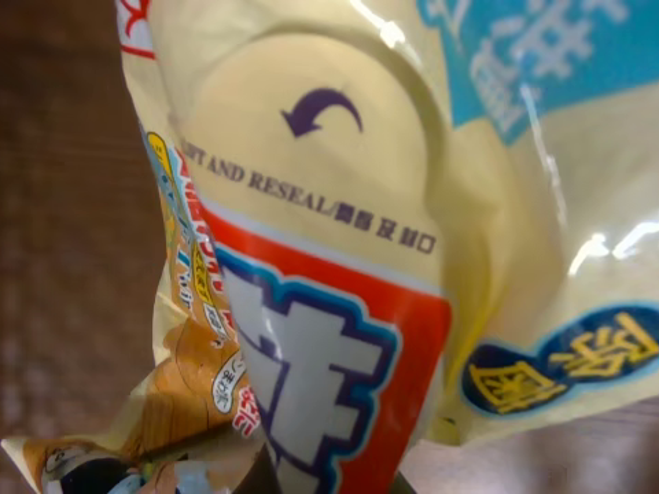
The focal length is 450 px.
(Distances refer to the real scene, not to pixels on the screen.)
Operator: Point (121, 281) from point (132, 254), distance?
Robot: 2.3 centimeters
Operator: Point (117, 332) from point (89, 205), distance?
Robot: 10.0 centimeters
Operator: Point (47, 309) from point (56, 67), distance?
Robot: 18.3 centimeters
